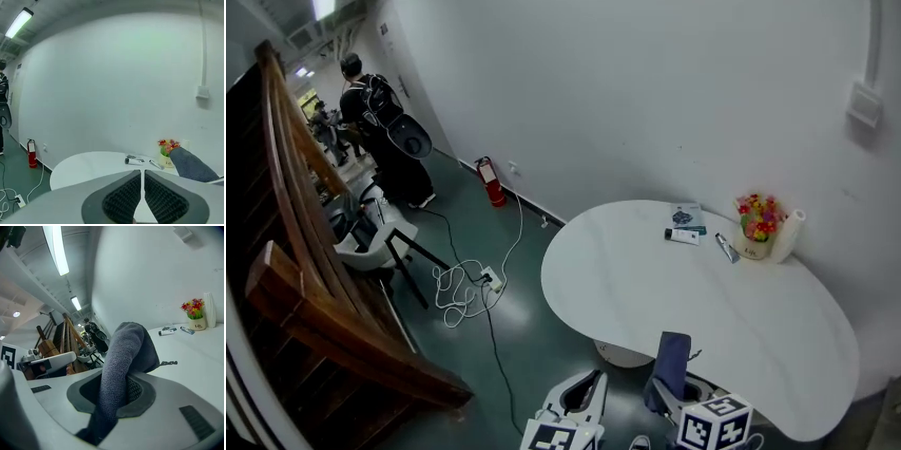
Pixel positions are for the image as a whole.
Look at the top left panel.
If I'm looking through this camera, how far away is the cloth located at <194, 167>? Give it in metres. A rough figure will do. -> 0.12 metres
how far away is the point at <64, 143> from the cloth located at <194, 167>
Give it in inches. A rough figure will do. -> 53 inches
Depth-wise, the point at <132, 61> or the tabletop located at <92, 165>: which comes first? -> the tabletop located at <92, 165>
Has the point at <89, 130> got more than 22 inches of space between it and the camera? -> yes
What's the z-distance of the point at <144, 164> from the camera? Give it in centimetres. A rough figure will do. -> 62 centimetres
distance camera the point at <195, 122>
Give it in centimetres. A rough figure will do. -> 58 centimetres
